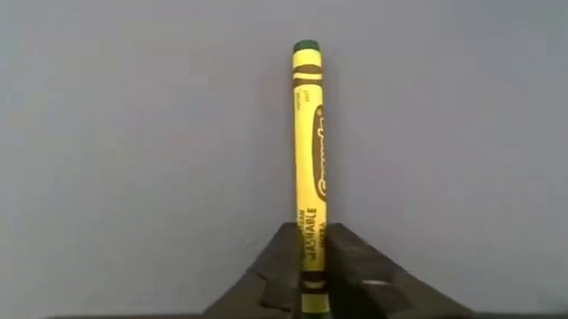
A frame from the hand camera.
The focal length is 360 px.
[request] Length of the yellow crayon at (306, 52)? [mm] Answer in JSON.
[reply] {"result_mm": 74}
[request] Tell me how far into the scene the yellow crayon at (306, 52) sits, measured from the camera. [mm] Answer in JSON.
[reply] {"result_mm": 101}
